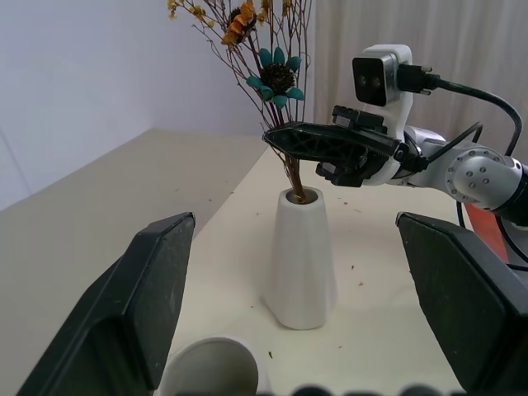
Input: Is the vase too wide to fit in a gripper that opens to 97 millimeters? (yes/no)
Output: No
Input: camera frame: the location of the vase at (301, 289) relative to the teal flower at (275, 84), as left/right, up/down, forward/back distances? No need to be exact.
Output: Right: 28 millimeters, down: 163 millimeters and forward: 93 millimeters
